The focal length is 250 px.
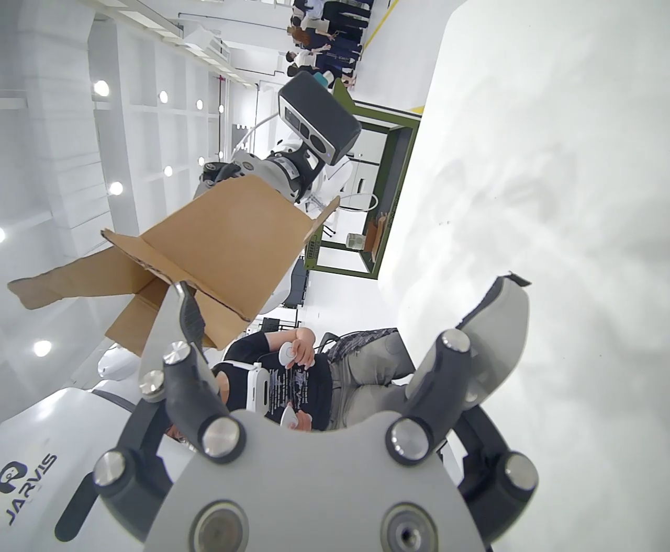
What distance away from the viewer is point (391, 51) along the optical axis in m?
2.586

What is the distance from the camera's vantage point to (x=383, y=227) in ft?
3.687

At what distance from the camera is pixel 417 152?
51.2cm

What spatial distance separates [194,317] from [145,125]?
590.1cm

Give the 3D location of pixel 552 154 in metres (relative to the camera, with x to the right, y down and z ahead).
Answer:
(0.223, -0.105, 0.220)

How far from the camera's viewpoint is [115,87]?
12.198ft

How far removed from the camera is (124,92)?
12.743 feet

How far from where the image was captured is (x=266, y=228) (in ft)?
0.600

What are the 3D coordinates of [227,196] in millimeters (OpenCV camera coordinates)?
(-70, -50, 185)

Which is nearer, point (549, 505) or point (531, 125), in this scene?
point (549, 505)

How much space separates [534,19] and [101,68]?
5.694m

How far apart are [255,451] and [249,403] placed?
0.839m

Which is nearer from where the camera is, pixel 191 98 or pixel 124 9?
pixel 124 9

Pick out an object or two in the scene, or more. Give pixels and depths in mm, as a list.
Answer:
- carton [220, 245]: 161 mm

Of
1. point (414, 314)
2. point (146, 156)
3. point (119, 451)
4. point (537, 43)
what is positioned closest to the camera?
point (119, 451)

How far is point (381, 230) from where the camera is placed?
112.1 cm

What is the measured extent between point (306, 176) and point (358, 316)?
2.422 metres

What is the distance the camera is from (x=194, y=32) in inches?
161.57
